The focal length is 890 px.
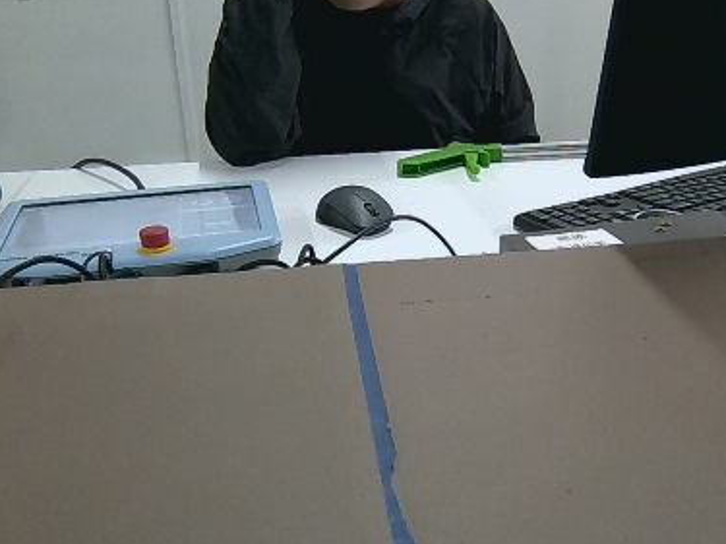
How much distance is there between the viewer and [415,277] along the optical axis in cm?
64.6

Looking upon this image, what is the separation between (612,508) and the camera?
0.395 metres

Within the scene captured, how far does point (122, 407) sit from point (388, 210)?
584 millimetres

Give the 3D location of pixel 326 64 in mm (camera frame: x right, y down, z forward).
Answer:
(-54, -315, 1394)

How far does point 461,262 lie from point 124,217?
48.5cm

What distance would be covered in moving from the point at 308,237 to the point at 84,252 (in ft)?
0.785

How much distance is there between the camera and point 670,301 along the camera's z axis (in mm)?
595

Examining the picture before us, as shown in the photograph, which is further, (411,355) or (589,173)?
(589,173)

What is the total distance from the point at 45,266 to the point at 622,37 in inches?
22.37

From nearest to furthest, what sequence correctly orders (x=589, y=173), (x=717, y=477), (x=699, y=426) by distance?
(x=717, y=477)
(x=699, y=426)
(x=589, y=173)

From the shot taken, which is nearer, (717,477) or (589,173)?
(717,477)

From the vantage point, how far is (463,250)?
0.966 m

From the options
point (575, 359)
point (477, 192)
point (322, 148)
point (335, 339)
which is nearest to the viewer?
point (575, 359)

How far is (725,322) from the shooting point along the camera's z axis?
0.561m

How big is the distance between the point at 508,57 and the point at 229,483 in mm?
1202

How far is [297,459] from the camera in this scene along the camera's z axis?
0.442 metres

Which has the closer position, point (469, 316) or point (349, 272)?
point (469, 316)

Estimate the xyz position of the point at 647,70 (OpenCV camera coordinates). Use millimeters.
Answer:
(224, -159, 702)

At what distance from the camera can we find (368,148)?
1.448 metres

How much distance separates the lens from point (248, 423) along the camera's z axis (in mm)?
476

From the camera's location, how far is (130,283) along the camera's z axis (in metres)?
0.656

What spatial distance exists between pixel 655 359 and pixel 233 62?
0.859m

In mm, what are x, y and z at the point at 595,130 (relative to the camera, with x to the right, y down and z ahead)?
(188, -115, 722)
